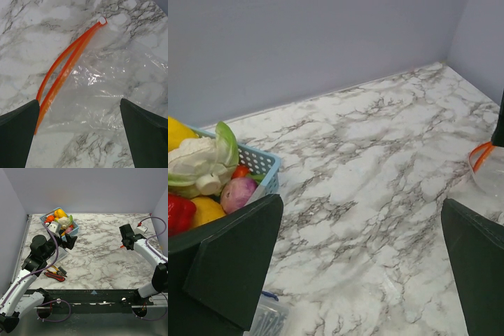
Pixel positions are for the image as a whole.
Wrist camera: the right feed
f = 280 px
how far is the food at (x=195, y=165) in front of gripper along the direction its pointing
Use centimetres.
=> About 18.5 centimetres along the axis.
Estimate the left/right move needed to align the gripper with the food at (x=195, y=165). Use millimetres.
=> Should be 255 millimetres left.
